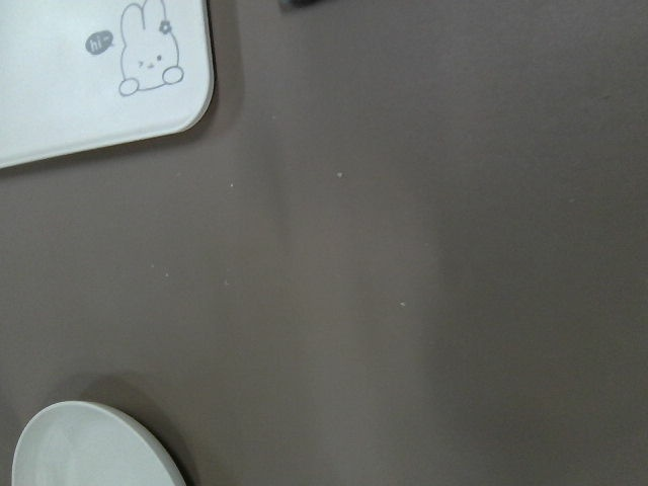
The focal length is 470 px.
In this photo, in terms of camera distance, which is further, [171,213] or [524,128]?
[171,213]

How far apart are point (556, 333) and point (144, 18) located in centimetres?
33.6

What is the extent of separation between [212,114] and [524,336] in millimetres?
242

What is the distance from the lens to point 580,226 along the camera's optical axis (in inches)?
9.48

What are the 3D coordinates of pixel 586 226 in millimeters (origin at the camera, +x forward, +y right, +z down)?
(240, 134, -8)

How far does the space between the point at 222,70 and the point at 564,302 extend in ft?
0.83

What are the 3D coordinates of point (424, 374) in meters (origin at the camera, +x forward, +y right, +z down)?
(0.282, 0.060, 0.080)

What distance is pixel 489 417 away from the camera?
0.882 ft

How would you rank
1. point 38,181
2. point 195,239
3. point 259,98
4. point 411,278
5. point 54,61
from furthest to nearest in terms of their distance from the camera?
point 38,181 > point 54,61 > point 195,239 > point 259,98 > point 411,278

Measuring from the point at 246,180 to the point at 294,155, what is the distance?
0.04 meters

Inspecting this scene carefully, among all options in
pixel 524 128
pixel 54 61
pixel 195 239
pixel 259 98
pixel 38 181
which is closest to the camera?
pixel 524 128

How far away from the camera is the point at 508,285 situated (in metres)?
0.26

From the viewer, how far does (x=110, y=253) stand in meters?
0.37

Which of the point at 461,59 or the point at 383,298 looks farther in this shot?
the point at 383,298

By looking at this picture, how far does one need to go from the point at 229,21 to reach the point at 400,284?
20.4cm

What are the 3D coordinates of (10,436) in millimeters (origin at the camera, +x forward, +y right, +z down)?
(451, -305, 189)

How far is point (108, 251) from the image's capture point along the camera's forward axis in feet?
1.22

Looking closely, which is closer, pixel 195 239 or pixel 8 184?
pixel 195 239

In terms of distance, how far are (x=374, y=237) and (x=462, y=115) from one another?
0.280ft

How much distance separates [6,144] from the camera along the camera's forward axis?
1.305 feet

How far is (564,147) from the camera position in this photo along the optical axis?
0.787 feet

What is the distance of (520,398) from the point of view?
0.857ft

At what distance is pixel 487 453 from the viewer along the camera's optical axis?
27.2cm
